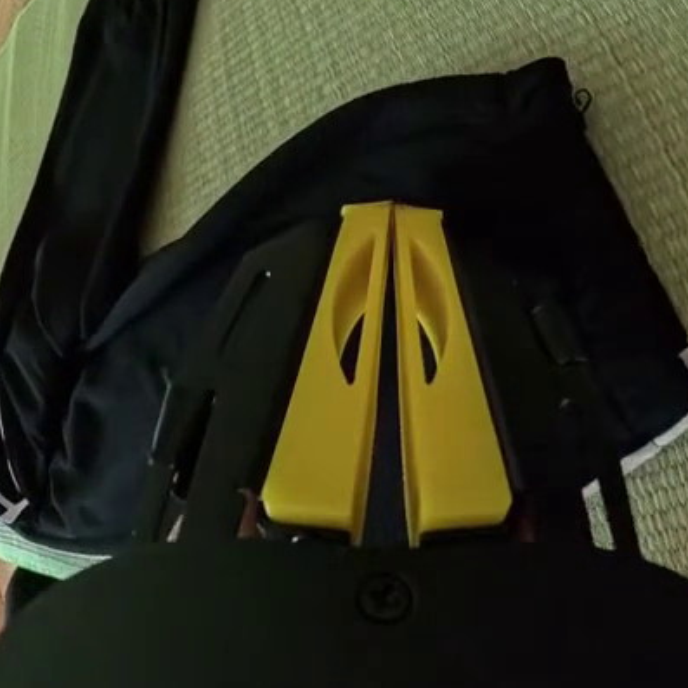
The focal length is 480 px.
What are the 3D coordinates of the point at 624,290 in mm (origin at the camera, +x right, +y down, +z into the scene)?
(114, -17, 177)

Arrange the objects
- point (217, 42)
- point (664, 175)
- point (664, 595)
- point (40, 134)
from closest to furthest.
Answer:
point (664, 595) < point (664, 175) < point (217, 42) < point (40, 134)

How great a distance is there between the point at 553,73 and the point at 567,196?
58mm

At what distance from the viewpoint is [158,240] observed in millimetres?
376

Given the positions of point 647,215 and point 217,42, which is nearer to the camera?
point 647,215

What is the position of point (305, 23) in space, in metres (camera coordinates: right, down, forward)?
(-0.031, -0.218, 0.286)

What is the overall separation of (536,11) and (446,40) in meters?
0.054

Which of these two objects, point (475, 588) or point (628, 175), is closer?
point (475, 588)

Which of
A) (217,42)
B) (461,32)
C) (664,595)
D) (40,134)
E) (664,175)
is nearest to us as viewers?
(664,595)

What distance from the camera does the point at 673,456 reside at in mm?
186

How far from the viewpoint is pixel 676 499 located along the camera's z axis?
0.186 m

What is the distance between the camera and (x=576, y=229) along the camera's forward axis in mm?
184

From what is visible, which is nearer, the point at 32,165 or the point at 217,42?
the point at 217,42

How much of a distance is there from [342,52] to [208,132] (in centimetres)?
12.9

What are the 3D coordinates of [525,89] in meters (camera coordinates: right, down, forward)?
(0.081, -0.111, 0.186)

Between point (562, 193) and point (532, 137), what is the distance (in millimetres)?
28

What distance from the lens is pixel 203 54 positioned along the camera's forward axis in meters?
0.348

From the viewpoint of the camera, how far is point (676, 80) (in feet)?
0.552

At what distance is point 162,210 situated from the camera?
37.5 centimetres

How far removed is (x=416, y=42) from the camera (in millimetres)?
241

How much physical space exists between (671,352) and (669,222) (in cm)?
6.0

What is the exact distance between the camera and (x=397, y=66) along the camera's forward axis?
0.249 metres

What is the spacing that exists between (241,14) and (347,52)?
127 mm
